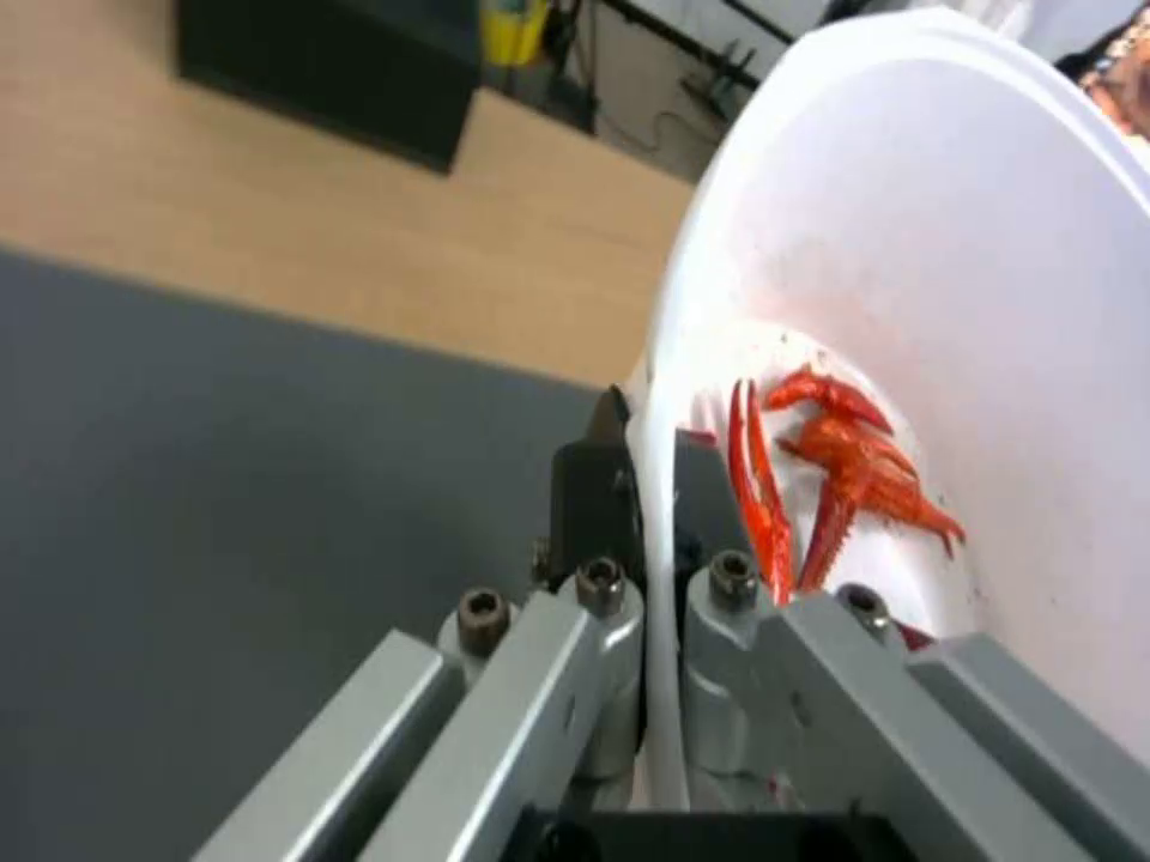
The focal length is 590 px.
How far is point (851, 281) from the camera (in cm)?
21.0
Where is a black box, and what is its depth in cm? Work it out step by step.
Position in the image: (381, 73)
Opposite edges: (209, 85), (476, 85)
Size in the image = 476 - 209 = 267 px
True size ≈ 19.1 cm
Distance = focal length · true size / size in the image = 590 · 19.1 / 267 = 42.2 cm
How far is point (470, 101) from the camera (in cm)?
45.4
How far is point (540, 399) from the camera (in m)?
0.446
